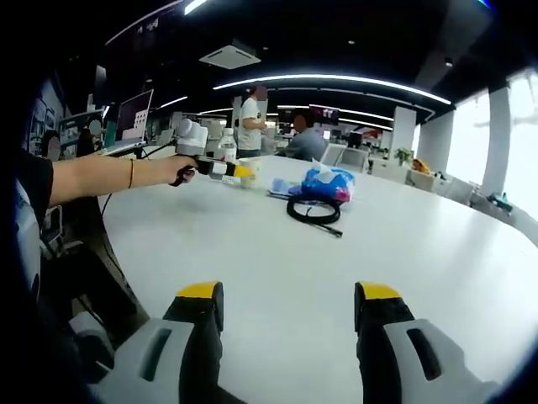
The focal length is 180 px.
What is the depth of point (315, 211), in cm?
41.6
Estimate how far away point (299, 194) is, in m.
0.479
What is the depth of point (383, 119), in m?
4.710
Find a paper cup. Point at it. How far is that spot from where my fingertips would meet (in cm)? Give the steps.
Where the fingertips would meet: at (300, 278), depth ≈ 12.8 cm
Paper cup: at (253, 163), depth ≈ 49.4 cm
Ahead = object depth - fingertip depth = 49.4 - 12.8 = 36.6 cm
Right of the fingertips ≈ -10.2 cm
Down from the fingertips ≈ -17.4 cm
Straight-line distance = √(ahead² + right² + down²) = √(36.6² + (-10.2)² + (-17.4)²) = 41.8 cm
